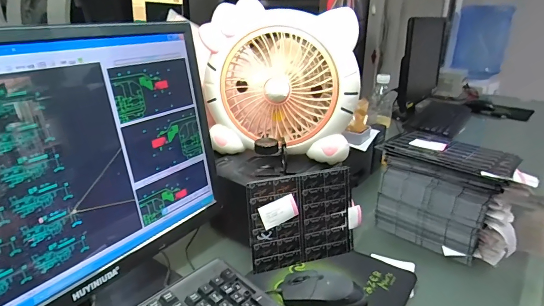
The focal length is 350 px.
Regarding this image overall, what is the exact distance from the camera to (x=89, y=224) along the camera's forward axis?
0.405m

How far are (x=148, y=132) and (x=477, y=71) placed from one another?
8.145 ft

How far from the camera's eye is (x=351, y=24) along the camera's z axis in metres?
0.552

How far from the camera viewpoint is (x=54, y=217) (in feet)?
1.229

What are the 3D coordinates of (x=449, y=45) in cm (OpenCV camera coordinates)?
(102.7, -62.1, 203.3)

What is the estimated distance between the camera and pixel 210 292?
450mm

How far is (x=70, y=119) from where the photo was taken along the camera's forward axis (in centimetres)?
38.0

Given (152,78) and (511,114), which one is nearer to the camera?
(152,78)

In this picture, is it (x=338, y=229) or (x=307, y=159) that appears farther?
(x=307, y=159)

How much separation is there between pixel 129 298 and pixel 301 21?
0.481 m

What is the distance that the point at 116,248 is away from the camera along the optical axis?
1.416ft

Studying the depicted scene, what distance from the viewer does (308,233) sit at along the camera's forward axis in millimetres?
561

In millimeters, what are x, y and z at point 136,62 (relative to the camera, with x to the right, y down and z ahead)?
(-170, -113, 440)

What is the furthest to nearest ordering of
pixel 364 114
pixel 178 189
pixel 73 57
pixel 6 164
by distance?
pixel 364 114, pixel 178 189, pixel 73 57, pixel 6 164

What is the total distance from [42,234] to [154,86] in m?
0.213

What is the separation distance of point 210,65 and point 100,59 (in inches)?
8.78

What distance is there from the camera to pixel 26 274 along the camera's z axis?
13.98 inches

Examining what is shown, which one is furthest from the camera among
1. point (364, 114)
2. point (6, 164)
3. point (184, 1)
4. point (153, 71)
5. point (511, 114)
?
point (184, 1)

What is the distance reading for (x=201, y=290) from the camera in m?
0.451

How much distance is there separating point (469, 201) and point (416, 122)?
1012 mm

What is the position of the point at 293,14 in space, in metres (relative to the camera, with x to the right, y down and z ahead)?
(0.034, -0.222, 0.561)

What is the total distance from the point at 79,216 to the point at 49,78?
5.97 inches

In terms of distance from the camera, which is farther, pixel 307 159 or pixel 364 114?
pixel 364 114
